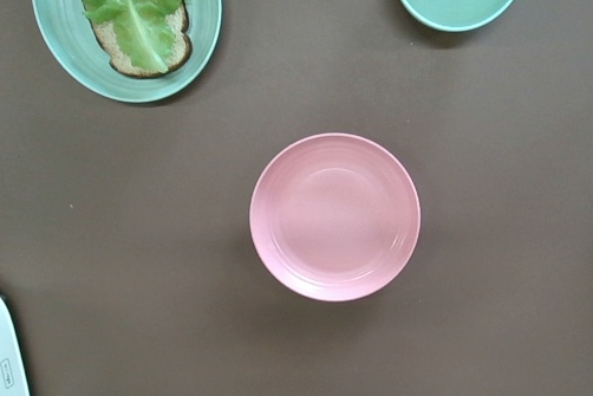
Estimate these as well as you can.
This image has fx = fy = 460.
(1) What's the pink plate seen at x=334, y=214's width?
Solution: 19.7 centimetres
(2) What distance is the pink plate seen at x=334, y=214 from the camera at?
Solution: 55.5 centimetres
